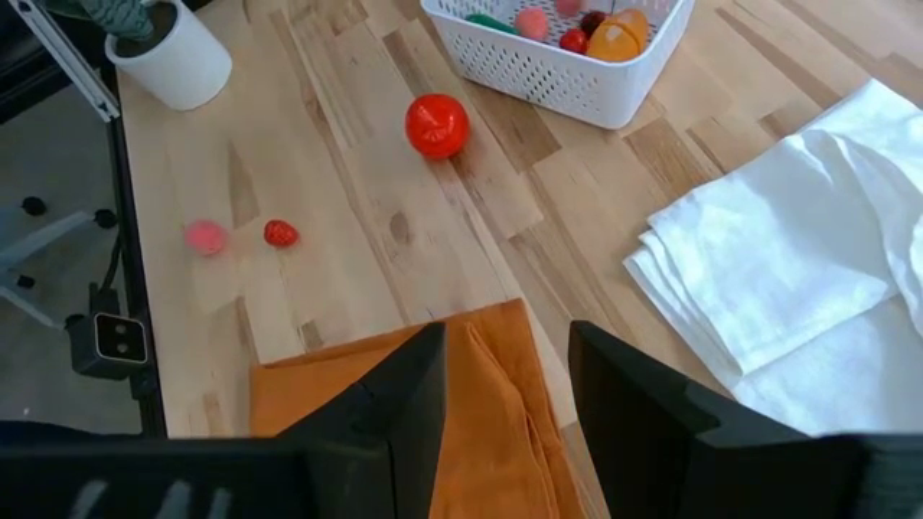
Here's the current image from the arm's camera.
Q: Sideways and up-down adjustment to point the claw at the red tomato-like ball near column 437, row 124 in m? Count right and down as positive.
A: [-0.039, -0.025]
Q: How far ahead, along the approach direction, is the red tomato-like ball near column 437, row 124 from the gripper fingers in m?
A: 0.308
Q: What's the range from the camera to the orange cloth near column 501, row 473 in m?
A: 0.307
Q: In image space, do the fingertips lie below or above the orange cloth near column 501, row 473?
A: above
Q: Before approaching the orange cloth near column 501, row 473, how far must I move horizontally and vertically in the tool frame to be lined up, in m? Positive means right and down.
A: [0.009, 0.184]
